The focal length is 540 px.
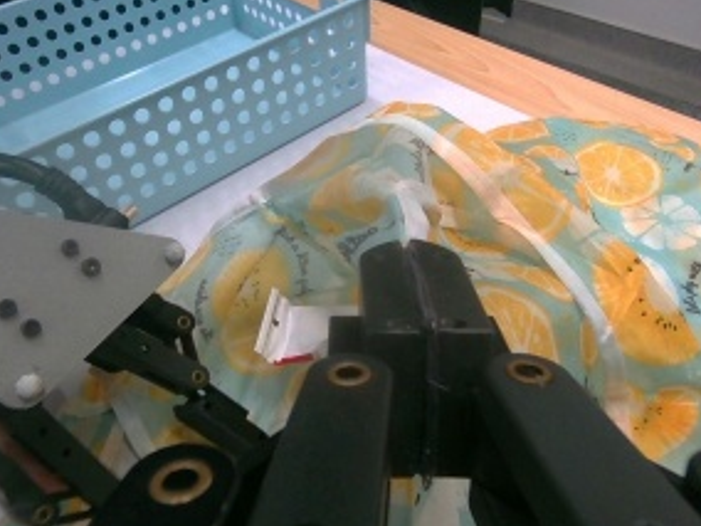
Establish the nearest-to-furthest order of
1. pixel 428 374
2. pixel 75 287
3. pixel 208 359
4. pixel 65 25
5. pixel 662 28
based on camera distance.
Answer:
pixel 428 374, pixel 75 287, pixel 208 359, pixel 65 25, pixel 662 28

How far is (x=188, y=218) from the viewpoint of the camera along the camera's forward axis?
34.8 centimetres

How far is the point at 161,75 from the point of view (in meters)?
0.469

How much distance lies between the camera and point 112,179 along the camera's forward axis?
0.310m

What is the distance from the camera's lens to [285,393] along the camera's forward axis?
23.9cm

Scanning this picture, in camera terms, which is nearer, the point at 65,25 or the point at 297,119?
the point at 297,119

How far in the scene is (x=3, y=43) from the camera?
40.9 centimetres

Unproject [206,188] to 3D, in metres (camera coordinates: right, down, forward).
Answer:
(-0.098, -0.050, 0.364)

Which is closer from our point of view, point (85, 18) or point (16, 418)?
point (16, 418)

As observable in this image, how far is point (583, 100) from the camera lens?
1.360 feet

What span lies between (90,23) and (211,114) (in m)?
0.205

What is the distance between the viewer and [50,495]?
169 mm

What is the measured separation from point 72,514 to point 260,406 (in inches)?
3.24

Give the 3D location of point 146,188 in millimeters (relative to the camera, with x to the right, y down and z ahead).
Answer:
(-125, -46, 330)

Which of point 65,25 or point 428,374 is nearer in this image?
point 428,374

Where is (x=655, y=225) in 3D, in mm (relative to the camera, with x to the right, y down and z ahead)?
(165, -20, 287)

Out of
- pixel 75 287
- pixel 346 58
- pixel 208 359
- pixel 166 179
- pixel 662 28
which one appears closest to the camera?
pixel 75 287

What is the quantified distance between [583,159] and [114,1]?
0.389 meters

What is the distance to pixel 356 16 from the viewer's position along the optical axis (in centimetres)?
35.4

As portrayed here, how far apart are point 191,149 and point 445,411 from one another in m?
0.293

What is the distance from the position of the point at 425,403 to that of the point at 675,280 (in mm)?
237

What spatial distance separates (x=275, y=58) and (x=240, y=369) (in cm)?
19.8

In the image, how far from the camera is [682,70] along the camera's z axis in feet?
4.876
